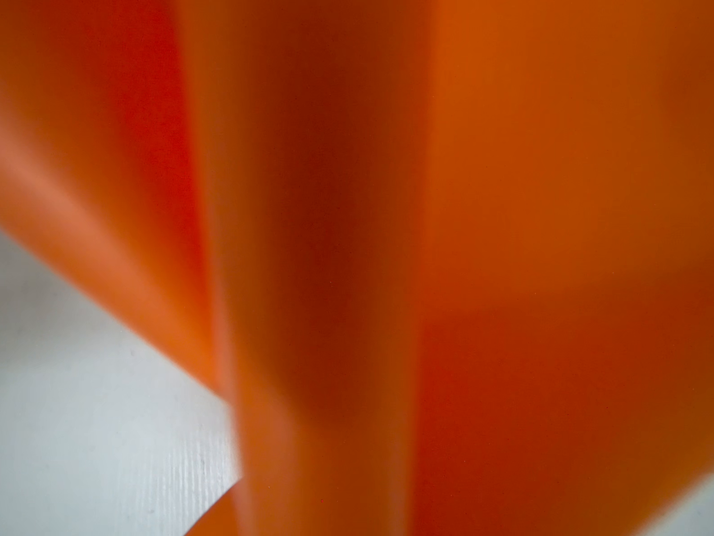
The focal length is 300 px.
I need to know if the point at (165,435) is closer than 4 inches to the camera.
no
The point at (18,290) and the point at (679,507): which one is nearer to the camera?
point at (679,507)
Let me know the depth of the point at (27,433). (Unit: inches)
8.3
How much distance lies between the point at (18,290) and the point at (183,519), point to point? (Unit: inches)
7.7
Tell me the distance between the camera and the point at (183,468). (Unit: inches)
7.6
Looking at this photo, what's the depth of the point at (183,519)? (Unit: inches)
7.6
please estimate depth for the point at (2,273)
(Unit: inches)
8.6
